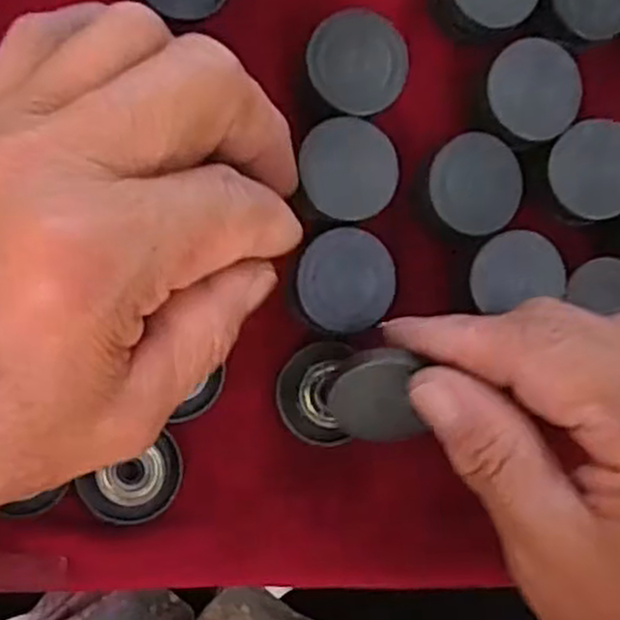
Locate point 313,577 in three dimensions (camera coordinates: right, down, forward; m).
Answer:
(0.000, 0.092, 0.252)

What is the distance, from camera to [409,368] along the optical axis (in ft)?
0.713

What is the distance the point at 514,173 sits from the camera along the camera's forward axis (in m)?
0.270

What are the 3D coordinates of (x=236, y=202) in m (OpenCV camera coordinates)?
(-0.017, -0.022, 0.167)

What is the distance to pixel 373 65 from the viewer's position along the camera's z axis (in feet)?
0.846

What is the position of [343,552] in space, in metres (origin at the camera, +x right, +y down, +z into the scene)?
(0.010, 0.084, 0.256)

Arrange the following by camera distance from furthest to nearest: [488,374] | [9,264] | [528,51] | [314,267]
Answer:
[528,51]
[314,267]
[488,374]
[9,264]

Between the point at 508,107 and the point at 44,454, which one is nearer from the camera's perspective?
the point at 44,454

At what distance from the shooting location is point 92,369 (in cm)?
14.9

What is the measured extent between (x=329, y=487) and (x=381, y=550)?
2.8 centimetres

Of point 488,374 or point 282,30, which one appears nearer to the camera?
point 488,374

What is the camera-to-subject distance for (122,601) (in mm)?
340

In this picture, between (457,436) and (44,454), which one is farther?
(457,436)

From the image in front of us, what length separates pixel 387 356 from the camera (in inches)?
8.69

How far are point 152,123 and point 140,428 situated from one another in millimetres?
67

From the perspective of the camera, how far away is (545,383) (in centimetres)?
20.0

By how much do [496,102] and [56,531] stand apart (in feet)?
0.654

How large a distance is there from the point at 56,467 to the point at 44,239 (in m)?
0.052

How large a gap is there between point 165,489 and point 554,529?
0.368 ft

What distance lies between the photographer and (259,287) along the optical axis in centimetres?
20.2

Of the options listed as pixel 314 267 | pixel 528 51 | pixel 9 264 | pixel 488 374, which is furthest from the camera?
pixel 528 51

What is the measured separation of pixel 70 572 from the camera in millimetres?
229

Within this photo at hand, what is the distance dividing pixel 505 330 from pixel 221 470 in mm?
102
